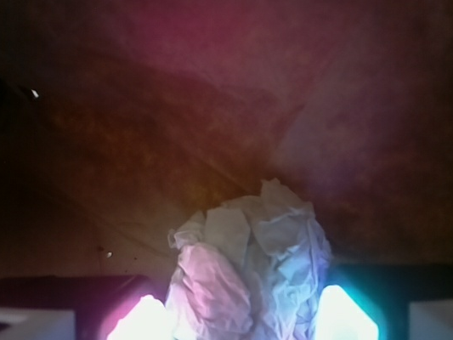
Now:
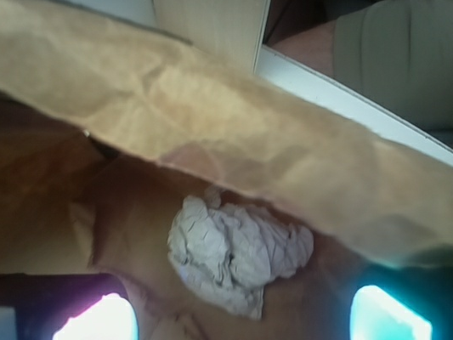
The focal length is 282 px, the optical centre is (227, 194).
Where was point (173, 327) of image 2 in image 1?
out of view
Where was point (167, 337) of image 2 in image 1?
out of view
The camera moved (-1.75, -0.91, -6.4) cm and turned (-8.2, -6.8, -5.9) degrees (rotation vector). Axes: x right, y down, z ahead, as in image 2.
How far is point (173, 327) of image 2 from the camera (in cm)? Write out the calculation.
Same point in image 1: out of view, so can't triangulate
Depth by eye ~ 13.8 cm
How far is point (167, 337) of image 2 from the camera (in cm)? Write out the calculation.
Same point in image 1: out of view, so can't triangulate
Depth by eye ~ 13.7 cm
